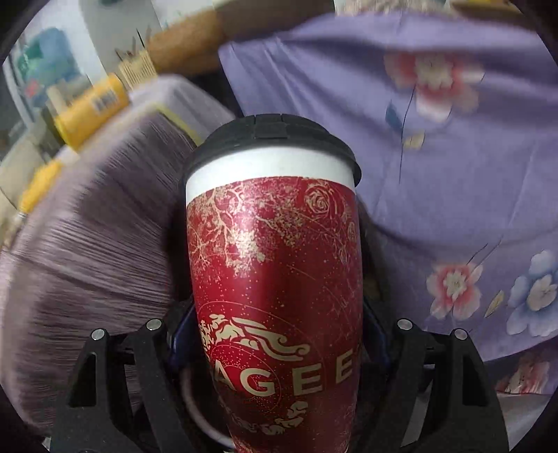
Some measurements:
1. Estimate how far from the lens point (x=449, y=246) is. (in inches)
10.7 inches
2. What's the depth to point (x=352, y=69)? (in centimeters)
28.0 centimeters
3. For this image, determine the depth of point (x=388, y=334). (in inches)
2.8 inches
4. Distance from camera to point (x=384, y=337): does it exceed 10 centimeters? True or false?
False
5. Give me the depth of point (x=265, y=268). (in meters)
0.067 meters
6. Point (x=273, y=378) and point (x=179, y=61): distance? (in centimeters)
71.0 centimeters
